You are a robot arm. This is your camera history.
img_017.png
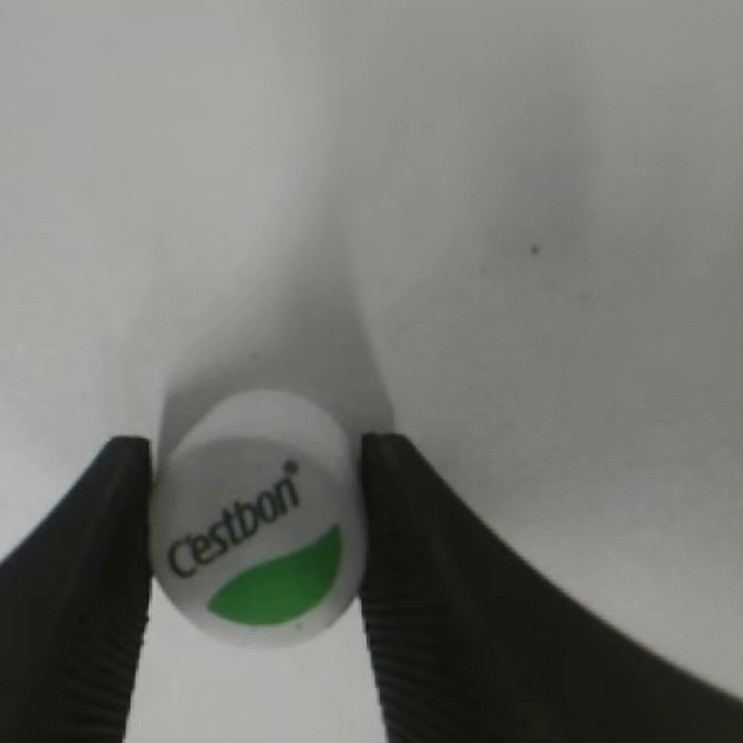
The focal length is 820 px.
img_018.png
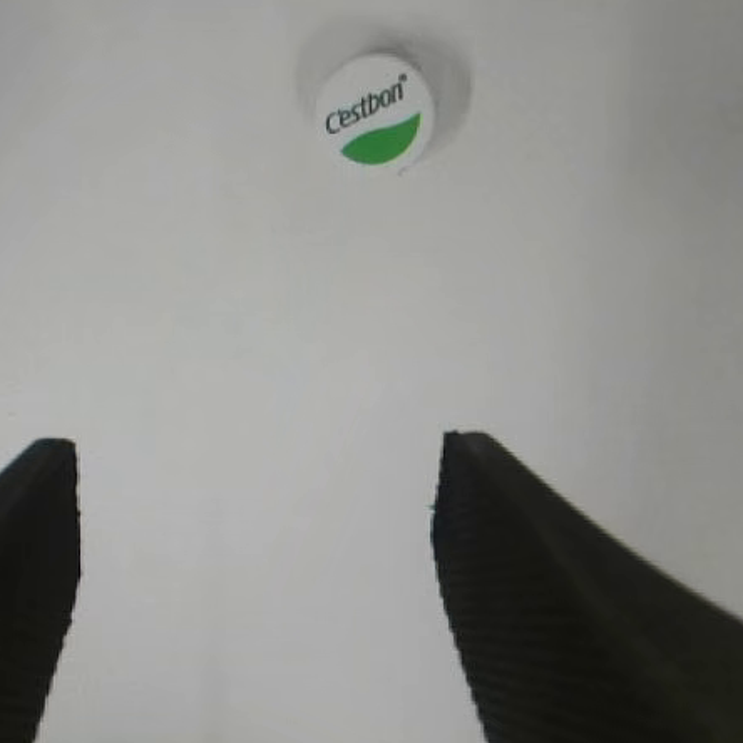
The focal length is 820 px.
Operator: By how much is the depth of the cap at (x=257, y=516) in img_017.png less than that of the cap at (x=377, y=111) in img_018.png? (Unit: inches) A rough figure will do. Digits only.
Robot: 4
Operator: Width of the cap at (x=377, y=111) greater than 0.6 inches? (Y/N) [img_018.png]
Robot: Y
